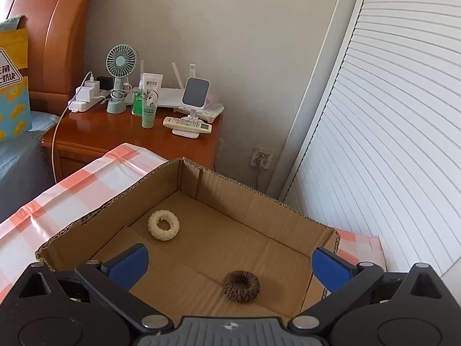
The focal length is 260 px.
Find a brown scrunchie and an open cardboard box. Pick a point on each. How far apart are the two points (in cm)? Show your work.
Brown scrunchie: pixel (241, 285), depth ≈ 27.4 cm
Open cardboard box: pixel (109, 210), depth ≈ 27.1 cm
Difference across the image ≈ 17.3 cm
Depth difference = 27.4 - 27.1 = 0.3 cm
Distance = sqrt(difference across the image^2 + depth difference^2) = sqrt(17.3^2 + 0.3^2) = 17.3 cm
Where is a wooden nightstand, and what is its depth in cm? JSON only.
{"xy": [130, 131], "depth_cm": 64.5}
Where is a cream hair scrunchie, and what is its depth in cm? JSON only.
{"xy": [163, 225], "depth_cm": 33.8}
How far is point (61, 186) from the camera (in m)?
0.361
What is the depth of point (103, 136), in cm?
60.1
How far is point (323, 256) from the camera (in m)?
0.114
